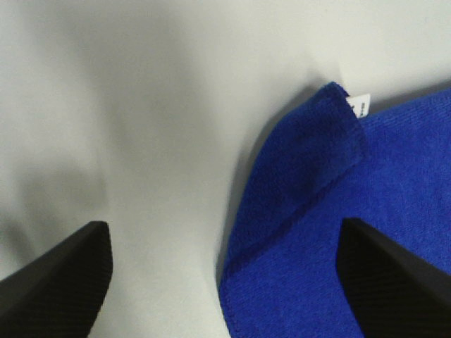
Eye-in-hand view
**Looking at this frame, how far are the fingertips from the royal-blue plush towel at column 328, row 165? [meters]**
I'd put it at 0.058 meters.

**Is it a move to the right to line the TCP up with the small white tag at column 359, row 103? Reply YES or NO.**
YES

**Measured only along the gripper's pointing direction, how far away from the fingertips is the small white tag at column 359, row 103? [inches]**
Approx. 2.1 inches.

